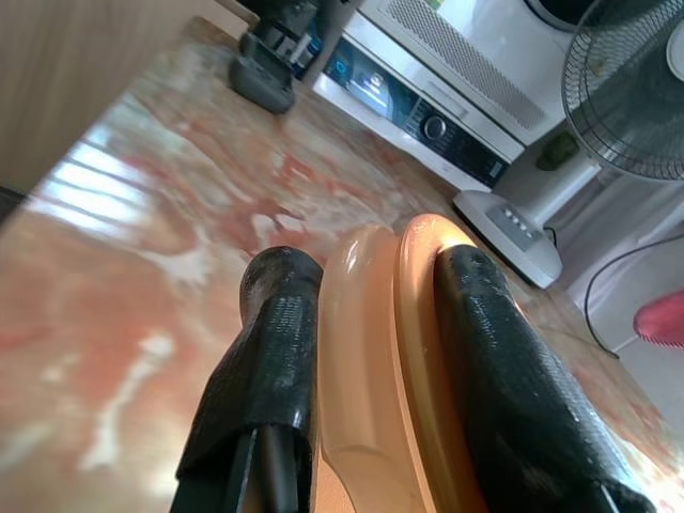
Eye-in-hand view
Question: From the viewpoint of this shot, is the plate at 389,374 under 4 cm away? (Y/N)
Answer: N

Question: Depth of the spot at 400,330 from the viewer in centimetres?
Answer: 7 cm

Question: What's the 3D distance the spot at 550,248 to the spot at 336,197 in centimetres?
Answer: 50 cm

